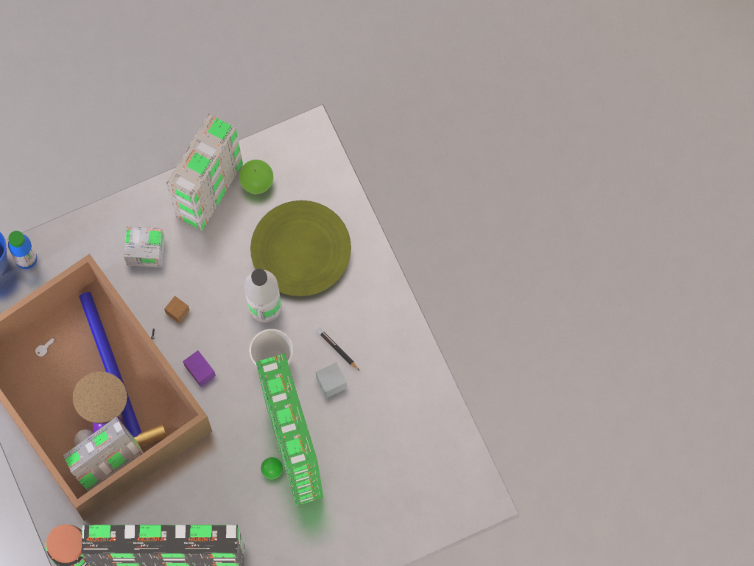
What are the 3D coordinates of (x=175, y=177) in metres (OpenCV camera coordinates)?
(-0.385, -0.201, 4.699)

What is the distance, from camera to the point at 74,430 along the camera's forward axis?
4761mm

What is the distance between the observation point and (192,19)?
5829 millimetres

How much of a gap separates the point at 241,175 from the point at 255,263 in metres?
0.178

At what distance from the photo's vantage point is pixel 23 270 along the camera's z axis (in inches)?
191.41

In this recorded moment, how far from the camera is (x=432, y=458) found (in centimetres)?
473.7

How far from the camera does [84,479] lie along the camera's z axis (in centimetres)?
464.7

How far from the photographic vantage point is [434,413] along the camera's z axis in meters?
4.763

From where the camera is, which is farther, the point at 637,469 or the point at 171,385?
the point at 637,469

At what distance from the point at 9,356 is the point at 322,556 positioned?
732 mm

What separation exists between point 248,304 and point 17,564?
3.459ft

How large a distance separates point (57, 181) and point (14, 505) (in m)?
0.770

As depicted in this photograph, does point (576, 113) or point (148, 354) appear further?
point (576, 113)

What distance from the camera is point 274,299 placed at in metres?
4.714

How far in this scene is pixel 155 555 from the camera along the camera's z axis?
4.513m

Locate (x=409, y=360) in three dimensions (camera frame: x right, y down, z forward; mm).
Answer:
(64, 152, 4795)

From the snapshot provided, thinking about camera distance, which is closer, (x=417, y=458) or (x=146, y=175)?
(x=417, y=458)
